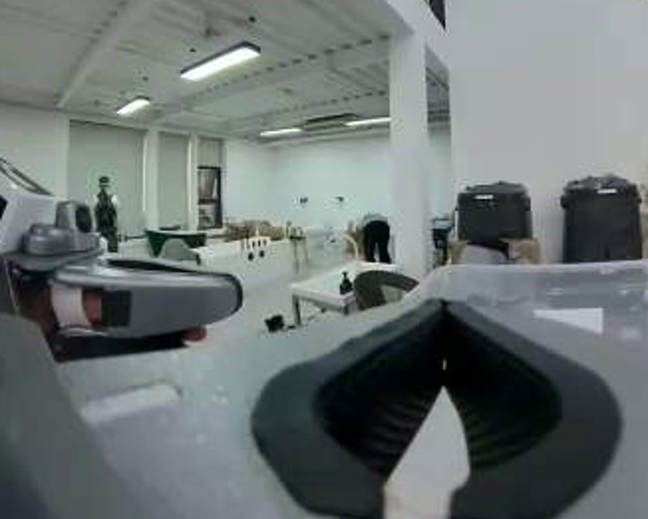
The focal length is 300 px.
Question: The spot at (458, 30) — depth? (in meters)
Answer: 2.278 meters

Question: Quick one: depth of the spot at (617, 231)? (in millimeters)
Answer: 1413 millimeters

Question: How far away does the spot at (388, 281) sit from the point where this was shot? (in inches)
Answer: 65.6 inches

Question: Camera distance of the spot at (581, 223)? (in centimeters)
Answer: 159.4 centimeters

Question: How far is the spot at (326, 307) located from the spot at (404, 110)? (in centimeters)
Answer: 148.9 centimeters

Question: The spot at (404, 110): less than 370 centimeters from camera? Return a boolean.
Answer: true

